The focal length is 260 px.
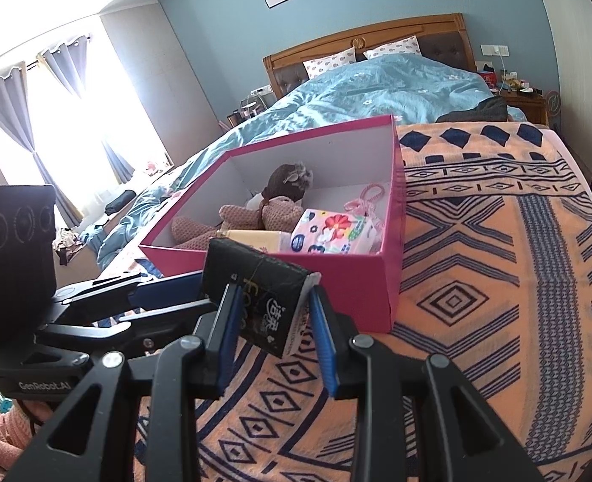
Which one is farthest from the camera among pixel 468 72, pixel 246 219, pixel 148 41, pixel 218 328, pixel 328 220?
pixel 148 41

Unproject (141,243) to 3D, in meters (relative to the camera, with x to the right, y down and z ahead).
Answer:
(-0.198, 0.005, 0.294)

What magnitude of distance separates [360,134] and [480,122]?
0.961 feet

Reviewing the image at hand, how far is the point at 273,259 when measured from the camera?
126 mm

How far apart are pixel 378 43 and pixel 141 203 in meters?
1.93

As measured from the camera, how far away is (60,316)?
10.4 cm

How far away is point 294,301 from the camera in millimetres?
117

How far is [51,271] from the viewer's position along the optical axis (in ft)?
0.40

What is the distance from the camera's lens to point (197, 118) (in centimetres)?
248.8

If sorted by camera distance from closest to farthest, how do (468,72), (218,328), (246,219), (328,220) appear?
(218,328) → (328,220) → (246,219) → (468,72)

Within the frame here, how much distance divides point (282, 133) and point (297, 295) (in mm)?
1076

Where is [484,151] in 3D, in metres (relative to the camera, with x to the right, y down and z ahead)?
(0.315, -0.139, 0.328)

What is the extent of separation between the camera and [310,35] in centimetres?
169.6

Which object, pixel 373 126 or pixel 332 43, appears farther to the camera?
pixel 332 43

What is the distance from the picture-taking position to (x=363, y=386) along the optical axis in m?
0.07

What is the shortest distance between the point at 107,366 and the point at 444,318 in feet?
0.79

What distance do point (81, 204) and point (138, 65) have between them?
1.47 metres

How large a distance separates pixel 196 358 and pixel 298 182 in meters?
0.31

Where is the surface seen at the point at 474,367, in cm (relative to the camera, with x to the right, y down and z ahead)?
(14.8, 10.4, 15.8)

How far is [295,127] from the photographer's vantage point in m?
1.13

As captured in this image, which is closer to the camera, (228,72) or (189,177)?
(189,177)

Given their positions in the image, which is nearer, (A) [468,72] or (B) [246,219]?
(B) [246,219]

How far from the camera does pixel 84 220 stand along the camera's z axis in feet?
6.00
